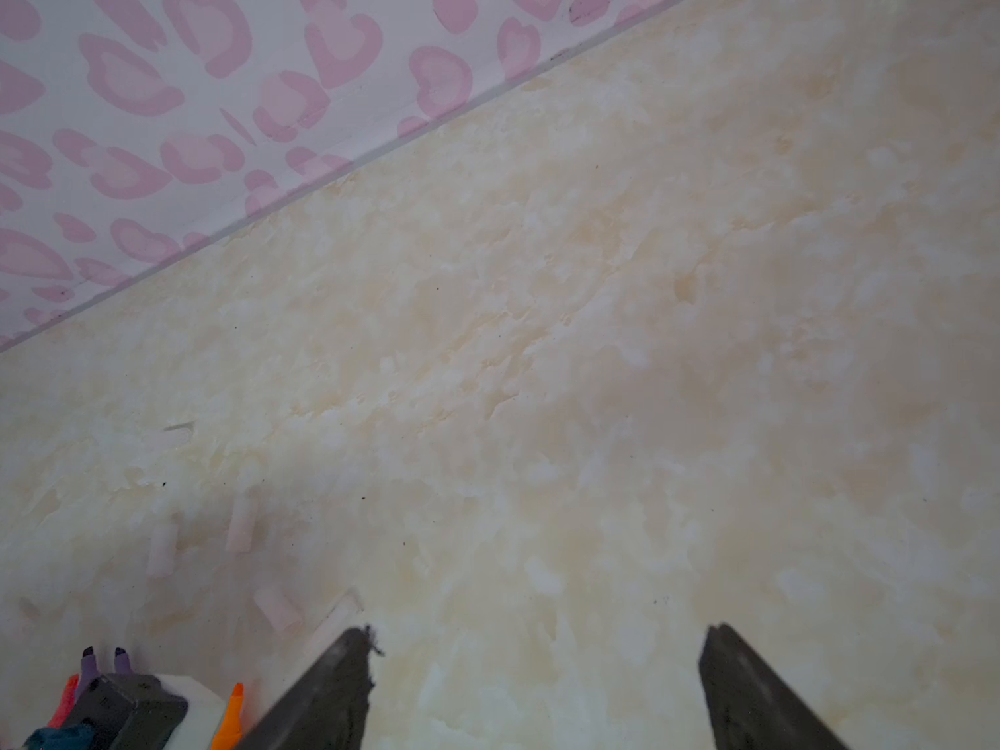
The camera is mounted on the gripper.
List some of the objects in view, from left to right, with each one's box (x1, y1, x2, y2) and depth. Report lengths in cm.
1. pale pink cylinder: [147, 520, 178, 578], 36.0 cm
2. pale pink cylinder: [226, 489, 259, 553], 33.4 cm
3. pale pink cylinder: [254, 583, 302, 634], 29.6 cm

